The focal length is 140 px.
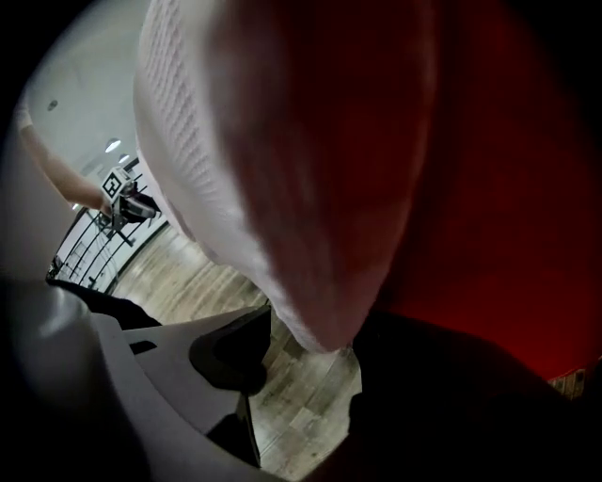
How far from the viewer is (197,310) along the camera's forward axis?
63.6 cm

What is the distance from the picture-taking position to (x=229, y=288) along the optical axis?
71.1 cm

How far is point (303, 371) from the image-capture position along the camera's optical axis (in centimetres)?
46.7

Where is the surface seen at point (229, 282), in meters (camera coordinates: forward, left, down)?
(0.727, 0.436, 0.241)

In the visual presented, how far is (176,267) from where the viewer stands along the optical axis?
2.541 ft

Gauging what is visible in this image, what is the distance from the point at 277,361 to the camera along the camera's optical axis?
49.1 cm

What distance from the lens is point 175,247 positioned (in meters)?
0.856

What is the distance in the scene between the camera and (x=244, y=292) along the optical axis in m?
0.700

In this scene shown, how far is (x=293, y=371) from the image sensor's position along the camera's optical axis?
0.463m

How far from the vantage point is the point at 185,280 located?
73.2 cm

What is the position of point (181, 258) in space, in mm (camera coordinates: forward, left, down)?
(811, 893, 130)

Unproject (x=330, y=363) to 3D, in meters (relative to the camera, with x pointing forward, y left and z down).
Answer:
(0.489, -0.098, 0.525)
